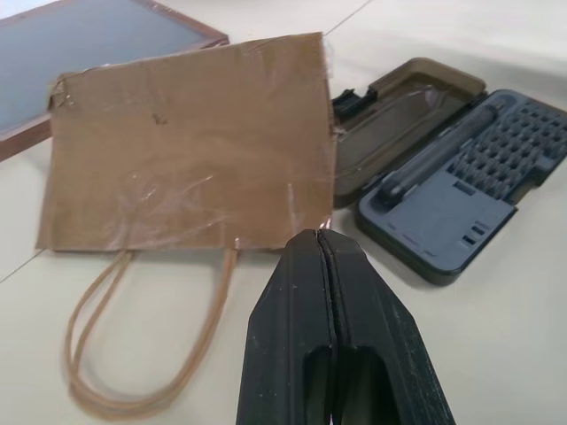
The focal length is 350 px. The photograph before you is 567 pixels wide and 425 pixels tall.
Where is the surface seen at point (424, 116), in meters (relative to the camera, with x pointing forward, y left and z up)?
(0.308, -0.125, 0.086)

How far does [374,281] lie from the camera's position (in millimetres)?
71

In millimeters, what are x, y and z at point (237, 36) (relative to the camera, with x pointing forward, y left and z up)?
(442, 58, 226)

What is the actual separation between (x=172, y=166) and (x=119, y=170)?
0.043 m

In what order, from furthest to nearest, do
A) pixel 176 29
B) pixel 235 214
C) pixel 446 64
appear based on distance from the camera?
pixel 176 29 → pixel 446 64 → pixel 235 214

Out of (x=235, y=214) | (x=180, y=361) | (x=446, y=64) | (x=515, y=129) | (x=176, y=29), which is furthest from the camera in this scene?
(x=176, y=29)

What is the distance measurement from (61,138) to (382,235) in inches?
9.99

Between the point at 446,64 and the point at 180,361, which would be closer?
the point at 180,361

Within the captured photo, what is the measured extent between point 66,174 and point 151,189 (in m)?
0.077

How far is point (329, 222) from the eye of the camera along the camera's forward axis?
8.88 inches

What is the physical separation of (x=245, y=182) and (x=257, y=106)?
1.99 inches

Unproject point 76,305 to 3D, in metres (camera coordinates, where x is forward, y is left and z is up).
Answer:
(0.216, 0.129, -0.057)

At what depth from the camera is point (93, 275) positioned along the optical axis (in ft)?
0.764

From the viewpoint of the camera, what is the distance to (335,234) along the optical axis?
9.1 centimetres

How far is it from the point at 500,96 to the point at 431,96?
5.7cm

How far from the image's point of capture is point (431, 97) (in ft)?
1.066

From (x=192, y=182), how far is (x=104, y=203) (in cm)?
7.2

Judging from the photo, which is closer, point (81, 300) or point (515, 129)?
point (81, 300)

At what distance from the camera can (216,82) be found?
23.2cm

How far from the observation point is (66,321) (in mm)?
212

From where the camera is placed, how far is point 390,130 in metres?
0.300

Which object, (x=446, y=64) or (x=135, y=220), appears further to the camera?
(x=446, y=64)

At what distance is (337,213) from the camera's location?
25.4 cm
